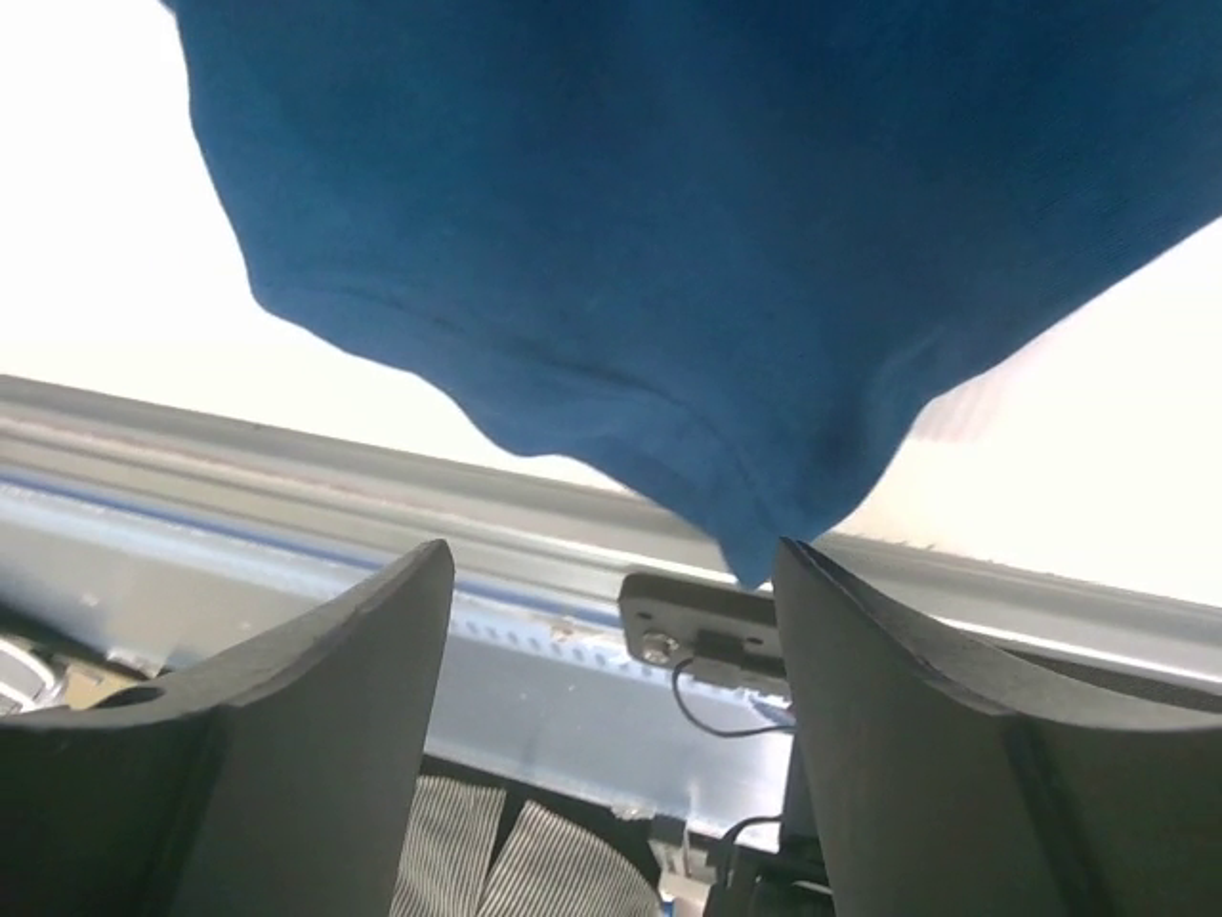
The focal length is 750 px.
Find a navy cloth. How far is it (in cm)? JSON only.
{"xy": [690, 239], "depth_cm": 13.5}
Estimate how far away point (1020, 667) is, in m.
0.082
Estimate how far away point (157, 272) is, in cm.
19.7
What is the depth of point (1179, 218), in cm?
10.6
